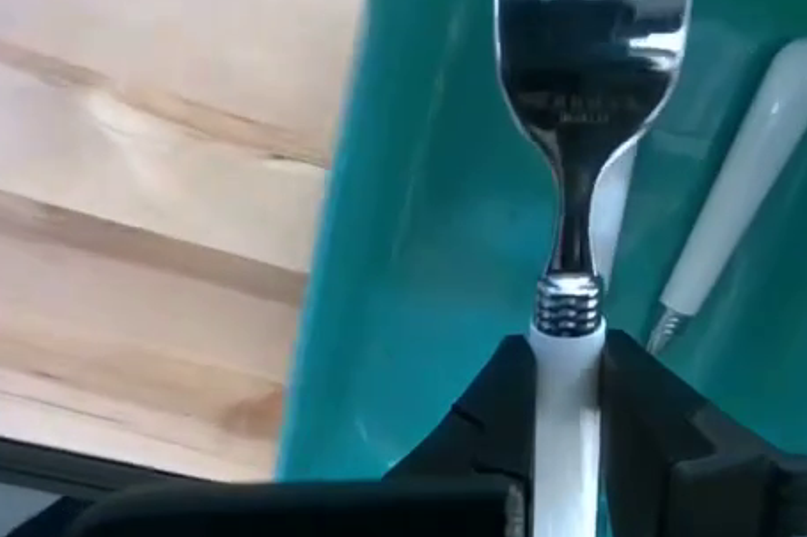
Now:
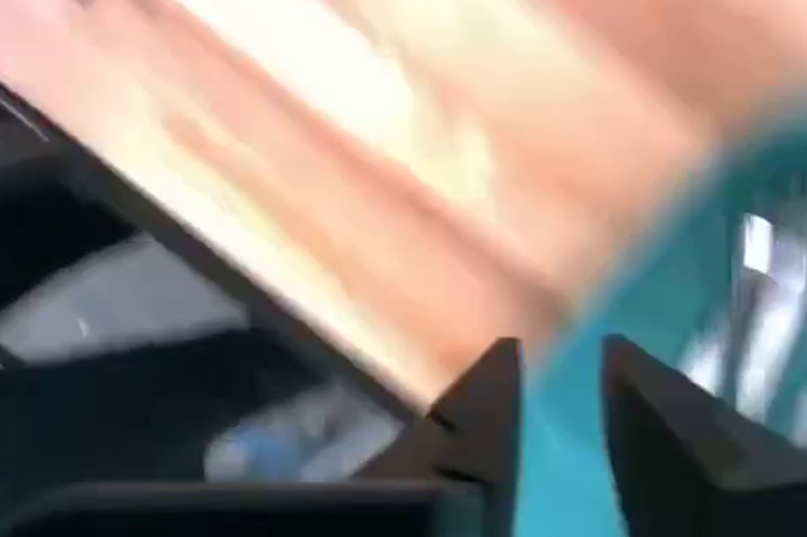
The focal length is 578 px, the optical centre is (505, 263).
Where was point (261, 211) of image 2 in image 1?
out of view
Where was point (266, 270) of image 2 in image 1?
out of view
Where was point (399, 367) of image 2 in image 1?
[192, 450]
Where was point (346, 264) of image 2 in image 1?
[57, 351]
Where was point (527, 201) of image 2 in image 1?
[242, 179]
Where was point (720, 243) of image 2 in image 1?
[495, 144]
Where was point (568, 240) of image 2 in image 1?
[315, 210]
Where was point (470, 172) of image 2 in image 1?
[153, 169]
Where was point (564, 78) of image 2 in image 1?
out of view
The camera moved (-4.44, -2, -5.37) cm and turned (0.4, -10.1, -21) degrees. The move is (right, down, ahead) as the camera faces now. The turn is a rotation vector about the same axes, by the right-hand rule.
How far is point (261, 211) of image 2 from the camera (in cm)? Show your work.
Match in image 1: out of view, so can't triangulate
Estimated depth ~ 28.1 cm
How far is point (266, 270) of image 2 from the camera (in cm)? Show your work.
Match in image 1: out of view, so can't triangulate
Estimated depth ~ 29.2 cm
